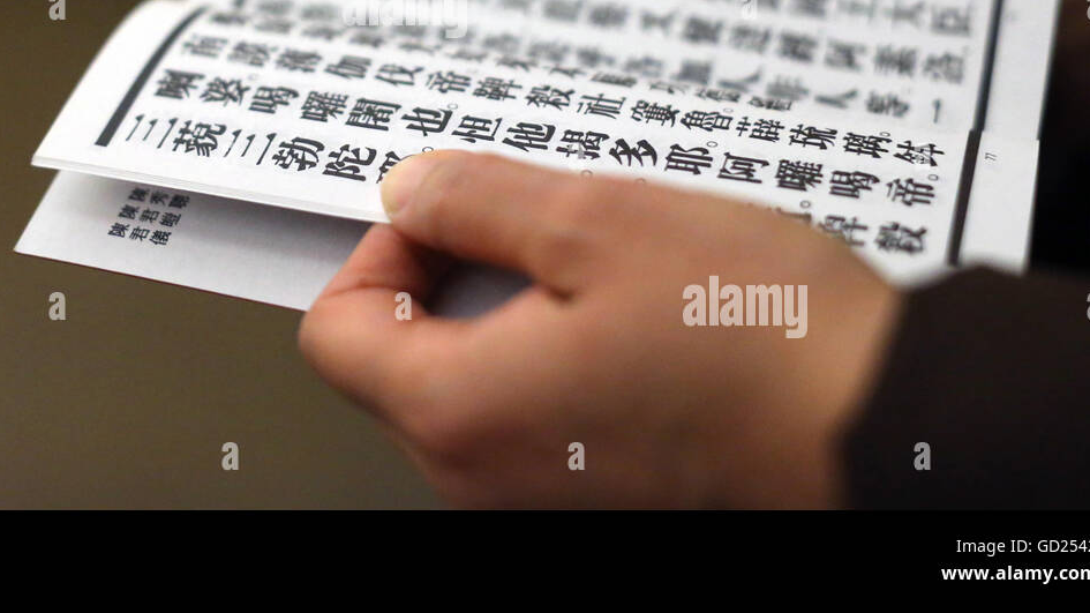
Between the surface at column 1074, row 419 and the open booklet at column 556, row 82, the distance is 4.1 inches.
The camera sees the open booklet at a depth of 12.3 inches.
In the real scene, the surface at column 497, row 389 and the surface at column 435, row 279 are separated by 1.2 inches, point to point.
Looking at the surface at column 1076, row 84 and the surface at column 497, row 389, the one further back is the surface at column 1076, row 84.
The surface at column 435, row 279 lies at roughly 11.5 inches from the camera.
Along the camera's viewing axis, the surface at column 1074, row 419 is 10.1 inches out.
